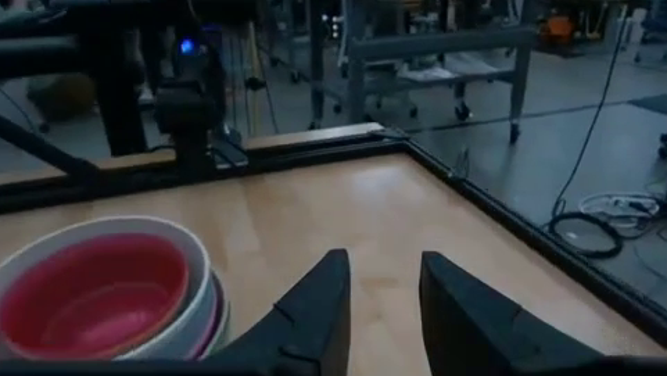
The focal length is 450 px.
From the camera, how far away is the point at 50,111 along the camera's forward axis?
10.422 feet

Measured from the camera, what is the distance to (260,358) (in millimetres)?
60

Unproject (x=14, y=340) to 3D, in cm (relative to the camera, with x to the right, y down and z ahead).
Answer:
(-19.9, 9.5, 27.9)

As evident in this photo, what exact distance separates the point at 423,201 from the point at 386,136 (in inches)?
9.48

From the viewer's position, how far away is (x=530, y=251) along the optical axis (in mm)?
514

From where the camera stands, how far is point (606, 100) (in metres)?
3.57

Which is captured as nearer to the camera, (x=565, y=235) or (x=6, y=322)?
(x=6, y=322)

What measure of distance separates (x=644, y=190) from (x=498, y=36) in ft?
3.63

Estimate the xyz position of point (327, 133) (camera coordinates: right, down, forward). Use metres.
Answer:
(-0.011, -0.107, 0.905)

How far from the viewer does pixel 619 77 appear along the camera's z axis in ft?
13.95

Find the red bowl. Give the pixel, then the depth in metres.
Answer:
(94,296), 0.356 metres

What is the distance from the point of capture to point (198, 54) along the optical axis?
678 millimetres

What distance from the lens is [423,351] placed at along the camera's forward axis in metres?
0.38

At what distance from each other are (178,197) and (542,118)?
3.11 meters

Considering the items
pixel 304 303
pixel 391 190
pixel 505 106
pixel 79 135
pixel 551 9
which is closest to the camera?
pixel 304 303

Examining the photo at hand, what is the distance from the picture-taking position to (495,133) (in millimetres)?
2983

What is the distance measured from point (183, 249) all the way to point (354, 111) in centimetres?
211.6

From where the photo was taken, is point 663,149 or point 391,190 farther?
point 663,149
